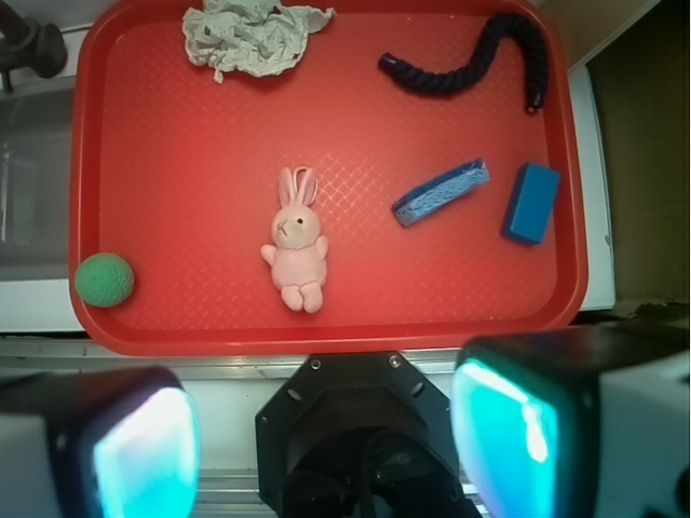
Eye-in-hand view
(1) Camera distance of the bunny at (297, 246) in cm? Say it as you would aloud.
Solution: Twenty-five centimetres
(2) The sponge at (439, 193) — depth in cm? Say it as you would aloud.
Solution: Twenty-six centimetres
(3) The block at (531, 202) is how far from the camera in cm? Say it as you would aloud.
Solution: Twenty-eight centimetres
(4) How far from the camera would you say the tray at (108, 161) is in cm? Say it as you would aloud.
Solution: Twenty-eight centimetres
(5) Judge whether the surface at (184, 312) lies more than 10 centimetres away from the camera.
Solution: Yes
(6) Give me the range from the camera to the green ball at (104, 278). I need it in cm. Say it as you would aloud.
Solution: Twenty-five centimetres
